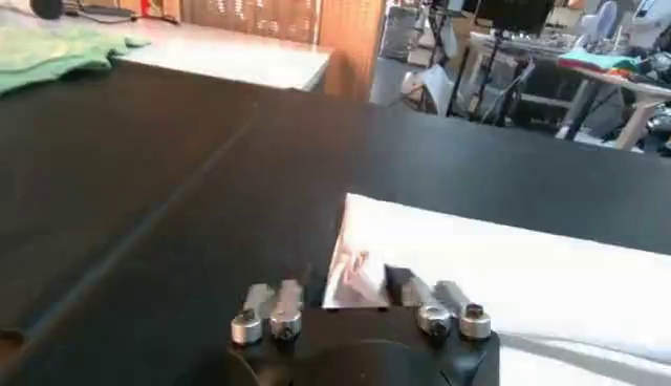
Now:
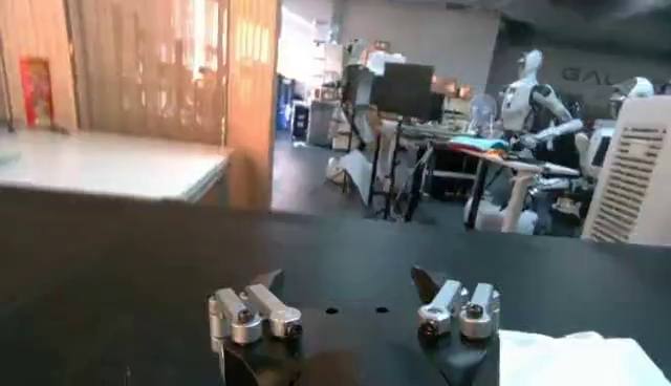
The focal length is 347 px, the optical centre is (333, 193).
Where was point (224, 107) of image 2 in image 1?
[317, 4]
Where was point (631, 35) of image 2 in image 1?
out of view
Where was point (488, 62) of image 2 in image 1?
out of view
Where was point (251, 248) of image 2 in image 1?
[386, 140]
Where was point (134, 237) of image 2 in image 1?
[275, 119]
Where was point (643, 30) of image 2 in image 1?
out of view
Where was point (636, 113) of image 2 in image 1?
out of view
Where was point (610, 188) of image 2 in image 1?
out of view
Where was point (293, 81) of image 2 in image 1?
out of view
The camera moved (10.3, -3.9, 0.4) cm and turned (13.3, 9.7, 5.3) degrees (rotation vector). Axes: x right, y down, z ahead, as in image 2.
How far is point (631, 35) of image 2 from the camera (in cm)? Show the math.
In image 1: out of view, so can't triangulate
Depth ≈ 615.6 cm
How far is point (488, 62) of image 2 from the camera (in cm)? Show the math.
In image 1: out of view, so can't triangulate
Depth ≈ 692.8 cm
